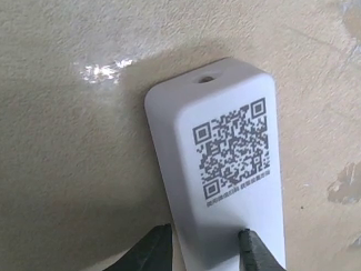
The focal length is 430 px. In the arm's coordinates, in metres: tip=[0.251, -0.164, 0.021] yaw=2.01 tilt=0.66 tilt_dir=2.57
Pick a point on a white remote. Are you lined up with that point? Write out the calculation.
White remote: pixel (223, 157)
Spot straight below the gripper: (203, 237)
Error right in the picture: about 0.002 m
Error up in the picture: about 0.034 m
Picture right, in the arm's axes = (cos(yaw), sin(yaw)) = (cos(2.01), sin(2.01)) = (-0.425, 0.905)
Picture up, in the arm's axes = (-sin(yaw), cos(yaw)) = (-0.905, -0.425)
Move = error right * picture right + error up * picture up = 0.002 * (-0.425, 0.905) + 0.034 * (-0.905, -0.425) = (-0.032, -0.013) m
Target = tip + move = (0.251, -0.164) + (-0.032, -0.013) = (0.219, -0.177) m
Length of the move = sqrt((-0.032)^2 + (-0.013)^2) = 0.035 m
Lined up (within 0.02 m)? 0.035 >= 0.02, so no
